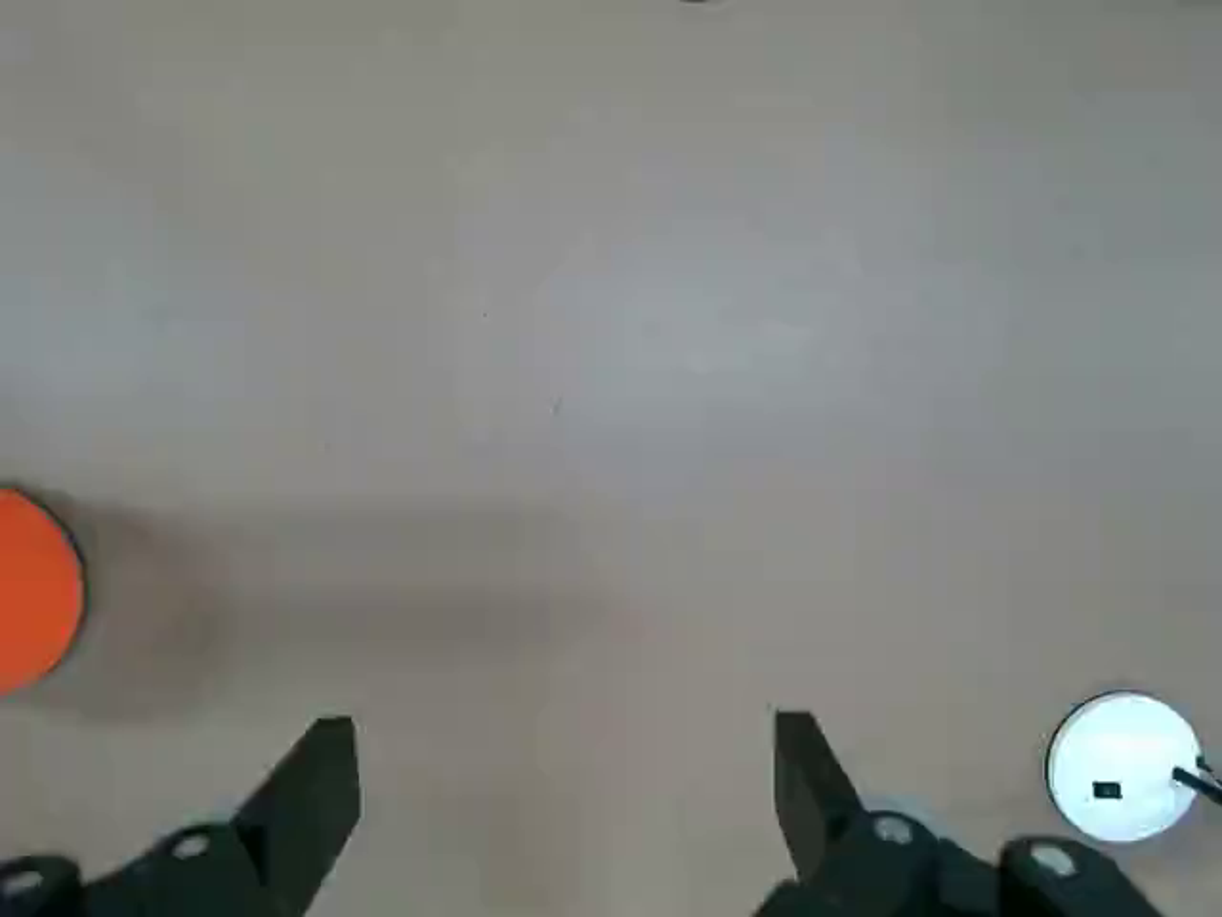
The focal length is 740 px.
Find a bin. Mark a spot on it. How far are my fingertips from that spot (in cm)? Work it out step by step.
Where the fingertips would meet: at (573, 721), depth: about 15.6 cm
Bin: at (35, 585), depth: about 59.5 cm
Forward = object depth - fingertip depth = 59.5 - 15.6 = 43.9 cm
Right of the fingertips: about -46.1 cm
Down from the fingertips: about 4.6 cm
Distance = sqrt(forward^2 + right^2 + down^2) = sqrt(43.9^2 + (-46.1)^2 + 4.6^2) = 63.8 cm
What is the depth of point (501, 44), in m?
0.608
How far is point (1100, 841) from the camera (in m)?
0.681
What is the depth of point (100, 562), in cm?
62.9
